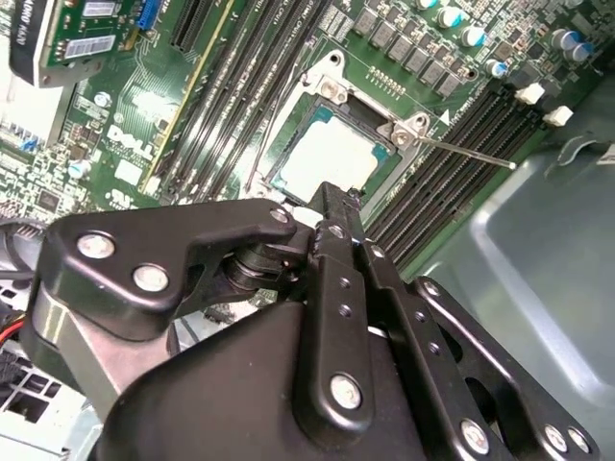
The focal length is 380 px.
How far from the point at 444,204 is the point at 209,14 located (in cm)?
16.0

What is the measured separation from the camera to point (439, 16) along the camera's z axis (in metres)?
0.176

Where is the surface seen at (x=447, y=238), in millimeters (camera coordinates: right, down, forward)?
(88, 6, 237)

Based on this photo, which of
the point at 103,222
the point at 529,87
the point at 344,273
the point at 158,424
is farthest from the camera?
the point at 529,87

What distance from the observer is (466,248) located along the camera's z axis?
0.729 feet

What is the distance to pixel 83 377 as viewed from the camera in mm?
65

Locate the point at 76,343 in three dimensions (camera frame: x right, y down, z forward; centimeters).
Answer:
(-3.9, 2.0, 6.5)

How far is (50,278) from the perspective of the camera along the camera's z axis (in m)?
0.064

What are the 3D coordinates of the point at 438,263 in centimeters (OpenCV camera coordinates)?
(8.3, 2.2, 23.8)

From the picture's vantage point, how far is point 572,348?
143 mm

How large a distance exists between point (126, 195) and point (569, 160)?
9.59 inches

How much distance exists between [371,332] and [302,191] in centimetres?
13.3

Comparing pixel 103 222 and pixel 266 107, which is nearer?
pixel 103 222

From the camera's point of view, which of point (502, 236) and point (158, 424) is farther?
point (502, 236)

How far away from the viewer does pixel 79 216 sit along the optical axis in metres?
0.071

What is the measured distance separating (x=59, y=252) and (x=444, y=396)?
7.3 centimetres

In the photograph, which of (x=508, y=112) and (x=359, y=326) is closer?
(x=359, y=326)

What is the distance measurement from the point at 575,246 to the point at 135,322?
179 millimetres

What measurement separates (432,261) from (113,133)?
20.4 centimetres

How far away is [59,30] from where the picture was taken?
0.124 meters

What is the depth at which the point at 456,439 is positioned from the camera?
6.3 centimetres

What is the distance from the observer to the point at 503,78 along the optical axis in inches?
7.31

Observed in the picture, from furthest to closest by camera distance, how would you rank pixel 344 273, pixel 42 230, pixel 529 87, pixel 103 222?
pixel 42 230 → pixel 529 87 → pixel 344 273 → pixel 103 222
